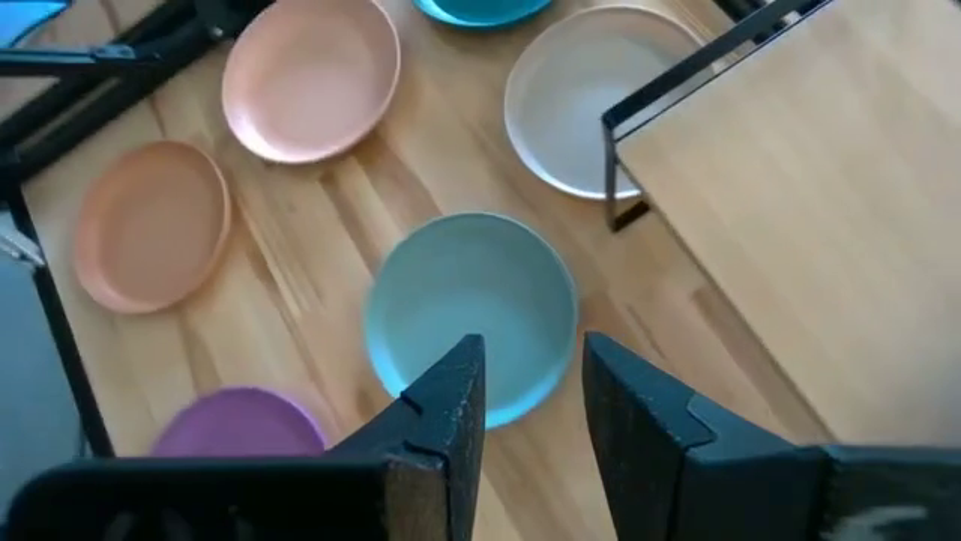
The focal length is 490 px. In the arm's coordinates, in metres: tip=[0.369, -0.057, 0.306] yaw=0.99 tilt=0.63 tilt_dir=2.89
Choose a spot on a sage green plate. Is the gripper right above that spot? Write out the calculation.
Sage green plate: pixel (473, 313)
Going straight down, the gripper lands at: (589, 377)
Offset right in the image: about -0.099 m
Offset up in the image: about 0.057 m
Image right, in the arm's axes = (cos(yaw), sin(yaw)) = (cos(0.99), sin(0.99)) = (0.549, 0.836)
Image up, in the arm's axes = (-sin(yaw), cos(yaw)) = (-0.836, 0.549)
Move = offset right * image right + offset up * image up = -0.099 * (0.549, 0.836) + 0.057 * (-0.836, 0.549) = (-0.102, -0.051) m
Target = tip + move = (0.369, -0.057) + (-0.102, -0.051) = (0.267, -0.108) m
Distance to move = sqrt((-0.102)^2 + (-0.051)^2) = 0.114 m
Lined up (within 0.02 m)? 0.114 >= 0.02, so no
